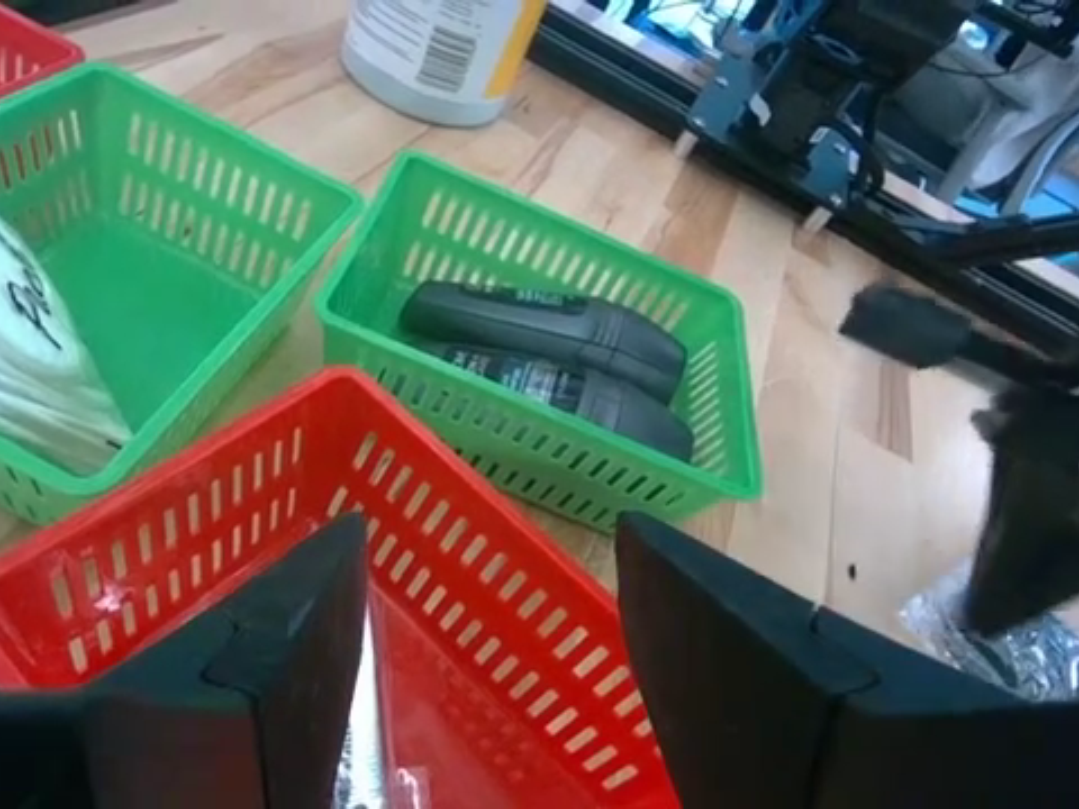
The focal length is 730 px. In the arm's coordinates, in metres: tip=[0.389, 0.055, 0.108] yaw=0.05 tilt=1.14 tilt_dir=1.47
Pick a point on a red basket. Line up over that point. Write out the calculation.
Red basket: at (518, 722)
Spot straight below the gripper: (338, 779)
Error right in the image ≈ 0.052 m
Error up in the image ≈ 0.020 m
Image right, in the arm's axes = (cos(yaw), sin(yaw)) = (cos(0.05), sin(0.05)) = (0.999, 0.050)
Image up, in the arm's axes = (-sin(yaw), cos(yaw)) = (-0.050, 0.999)
Move = error right * image right + error up * image up = 0.052 * (0.999, 0.050) + 0.020 * (-0.050, 0.999) = (0.051, 0.023) m
Goal = tip + move = (0.389, 0.055) + (0.051, 0.023) = (0.440, 0.078) m
Length of the move = sqrt(0.051^2 + 0.023^2) = 0.056 m
Already lined up (within 0.02 m)? 0.056 >= 0.02, so no
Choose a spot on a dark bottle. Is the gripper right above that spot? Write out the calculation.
Dark bottle: at (583, 333)
Spot straight below the gripper: (338, 779)
Error right in the image ≈ 0.071 m
Error up in the image ≈ 0.152 m
Image right, in the arm's axes = (cos(yaw), sin(yaw)) = (cos(0.05), sin(0.05)) = (0.999, 0.050)
Image up, in the arm's axes = (-sin(yaw), cos(yaw)) = (-0.050, 0.999)
Move = error right * image right + error up * image up = 0.071 * (0.999, 0.050) + 0.152 * (-0.050, 0.999) = (0.063, 0.155) m
Goal = tip + move = (0.389, 0.055) + (0.063, 0.155) = (0.452, 0.210) m
Length of the move = sqrt(0.063^2 + 0.155^2) = 0.167 m
Lined up (within 0.02 m)? 0.167 >= 0.02, so no
